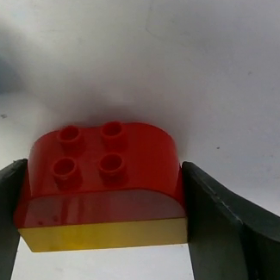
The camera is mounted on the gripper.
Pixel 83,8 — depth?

0.105 m

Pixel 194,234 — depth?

0.121 m

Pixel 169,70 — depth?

0.121 m

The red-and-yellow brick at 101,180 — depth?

0.111 m

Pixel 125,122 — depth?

0.138 m

